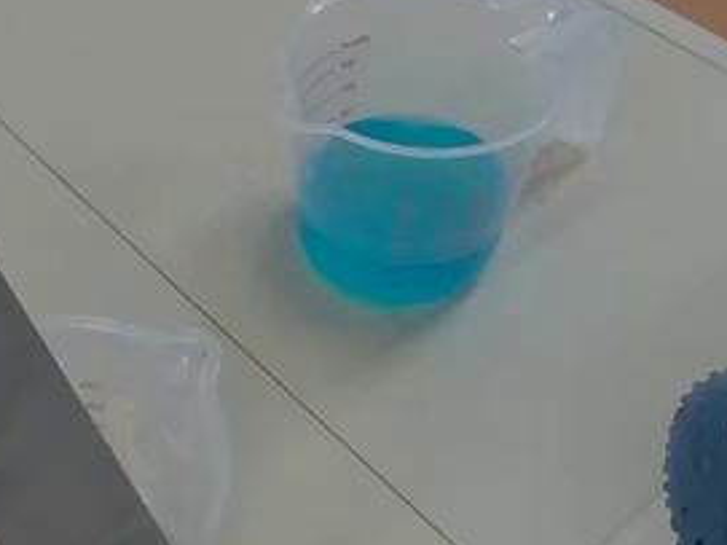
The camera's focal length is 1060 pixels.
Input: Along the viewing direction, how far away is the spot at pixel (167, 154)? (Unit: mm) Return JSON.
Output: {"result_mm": 448}
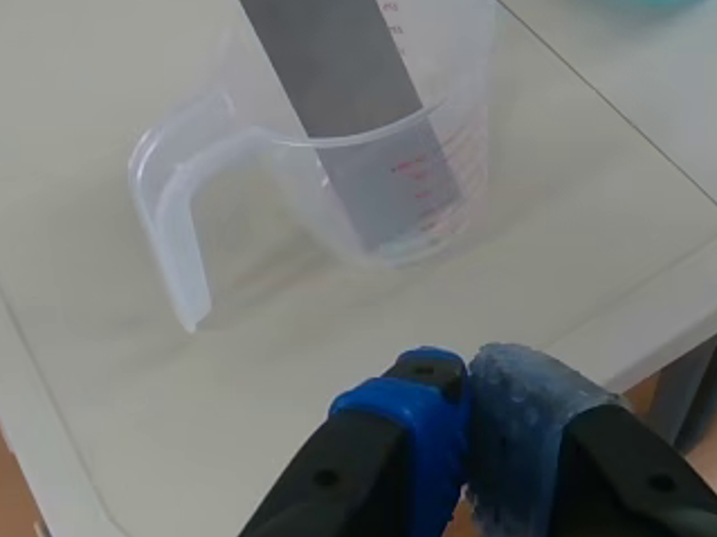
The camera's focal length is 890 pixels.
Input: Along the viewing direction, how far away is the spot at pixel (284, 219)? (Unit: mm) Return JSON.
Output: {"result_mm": 363}
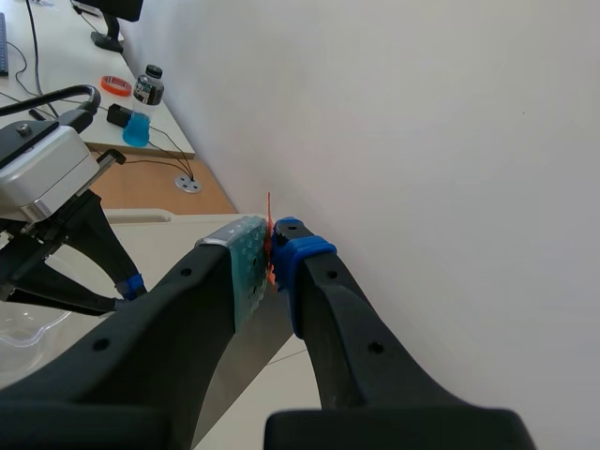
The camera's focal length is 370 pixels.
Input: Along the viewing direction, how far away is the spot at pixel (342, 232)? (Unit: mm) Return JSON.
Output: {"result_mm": 780}
